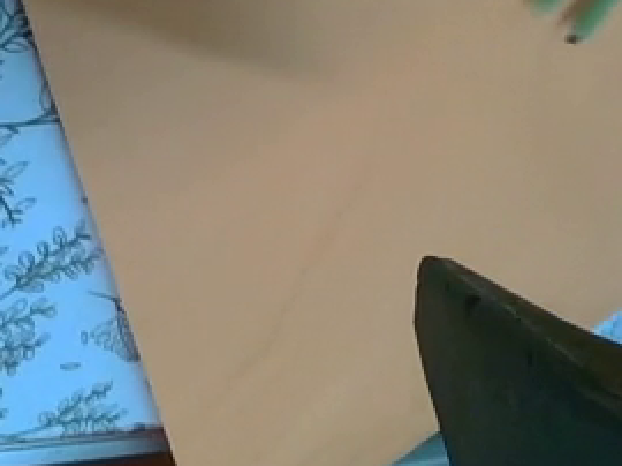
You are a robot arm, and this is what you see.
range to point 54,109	14.8 cm
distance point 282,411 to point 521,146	9.8 cm
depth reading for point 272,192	20.0 cm
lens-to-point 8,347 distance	17.5 cm
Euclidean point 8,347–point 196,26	7.4 cm
